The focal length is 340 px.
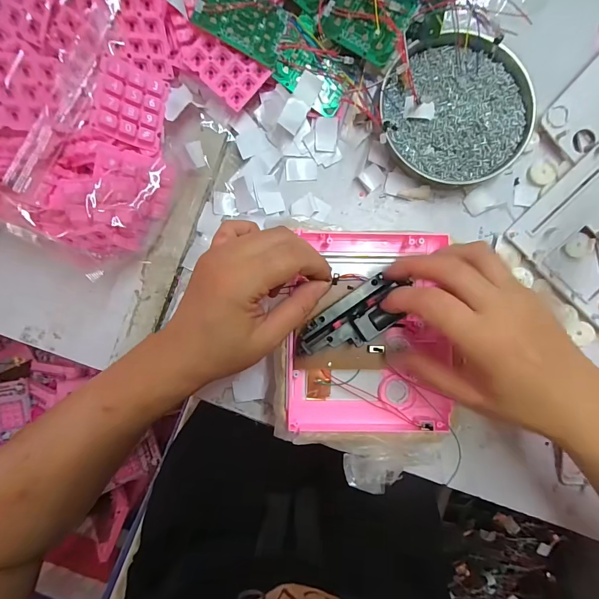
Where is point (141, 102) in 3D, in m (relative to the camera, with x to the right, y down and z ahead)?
(-0.127, -0.158, 0.274)

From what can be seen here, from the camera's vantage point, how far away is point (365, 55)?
0.299 meters

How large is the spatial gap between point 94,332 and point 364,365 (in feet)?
0.799

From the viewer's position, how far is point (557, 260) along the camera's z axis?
0.326 meters

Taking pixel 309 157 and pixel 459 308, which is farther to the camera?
pixel 309 157

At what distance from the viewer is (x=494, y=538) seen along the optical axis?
1.916ft

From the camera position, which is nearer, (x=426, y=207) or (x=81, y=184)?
(x=81, y=184)

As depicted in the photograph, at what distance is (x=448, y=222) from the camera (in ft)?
1.067

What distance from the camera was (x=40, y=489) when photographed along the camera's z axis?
0.226m

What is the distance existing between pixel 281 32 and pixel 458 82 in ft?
0.549

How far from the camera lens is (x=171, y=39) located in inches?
11.50

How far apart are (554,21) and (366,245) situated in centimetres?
29.4

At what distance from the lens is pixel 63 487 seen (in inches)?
9.45

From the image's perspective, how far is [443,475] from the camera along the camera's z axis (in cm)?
31.5

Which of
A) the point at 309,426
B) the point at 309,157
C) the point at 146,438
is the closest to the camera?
the point at 309,426

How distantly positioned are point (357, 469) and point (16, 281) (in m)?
0.348

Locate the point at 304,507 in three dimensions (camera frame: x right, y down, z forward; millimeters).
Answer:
(5, 218, 357)

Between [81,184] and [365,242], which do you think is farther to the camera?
[365,242]

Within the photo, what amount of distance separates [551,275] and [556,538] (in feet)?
1.744

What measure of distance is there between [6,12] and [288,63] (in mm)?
211

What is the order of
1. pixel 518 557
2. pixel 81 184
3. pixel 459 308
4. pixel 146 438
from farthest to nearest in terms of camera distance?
pixel 146 438
pixel 518 557
pixel 81 184
pixel 459 308

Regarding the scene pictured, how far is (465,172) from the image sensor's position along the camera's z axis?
1.044ft

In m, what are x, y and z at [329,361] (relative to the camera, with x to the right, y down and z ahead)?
(0.025, 0.051, 0.282)
